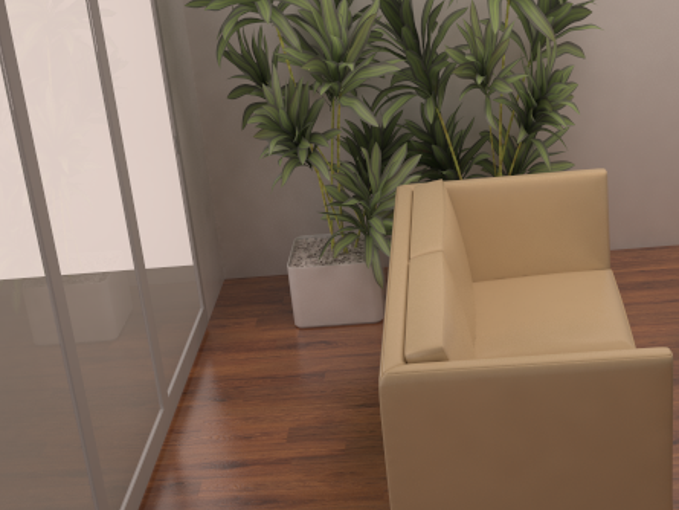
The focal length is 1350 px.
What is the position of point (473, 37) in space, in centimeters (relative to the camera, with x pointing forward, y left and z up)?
(568, -56, 90)

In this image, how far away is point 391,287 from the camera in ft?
15.2

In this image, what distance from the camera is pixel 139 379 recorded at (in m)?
5.12

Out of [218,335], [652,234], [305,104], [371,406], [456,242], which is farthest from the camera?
[652,234]

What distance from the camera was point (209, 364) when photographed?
6.08m

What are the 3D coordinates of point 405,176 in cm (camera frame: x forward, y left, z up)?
(600, -29, 35)

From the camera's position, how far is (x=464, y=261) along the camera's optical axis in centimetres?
516

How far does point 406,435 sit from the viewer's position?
4.07 m

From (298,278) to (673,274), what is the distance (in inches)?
70.7

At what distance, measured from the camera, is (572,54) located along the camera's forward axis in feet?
20.4

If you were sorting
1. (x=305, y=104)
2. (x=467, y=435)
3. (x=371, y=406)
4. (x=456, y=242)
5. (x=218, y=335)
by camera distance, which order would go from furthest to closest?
(x=218, y=335)
(x=305, y=104)
(x=371, y=406)
(x=456, y=242)
(x=467, y=435)

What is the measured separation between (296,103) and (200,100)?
3.21ft

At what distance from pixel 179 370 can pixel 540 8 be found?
2247 millimetres

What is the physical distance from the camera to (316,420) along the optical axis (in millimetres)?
5473

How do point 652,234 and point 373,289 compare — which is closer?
point 373,289

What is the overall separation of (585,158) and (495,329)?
1807 millimetres

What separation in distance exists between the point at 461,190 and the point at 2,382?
2462 millimetres

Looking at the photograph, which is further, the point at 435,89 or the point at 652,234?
the point at 652,234

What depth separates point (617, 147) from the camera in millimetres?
6645

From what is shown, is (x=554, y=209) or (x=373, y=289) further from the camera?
(x=373, y=289)

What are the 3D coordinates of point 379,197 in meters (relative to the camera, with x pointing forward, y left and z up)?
(5.99, -0.17, 0.25)

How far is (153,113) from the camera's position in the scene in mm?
5708

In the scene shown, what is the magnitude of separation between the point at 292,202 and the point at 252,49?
1044 mm
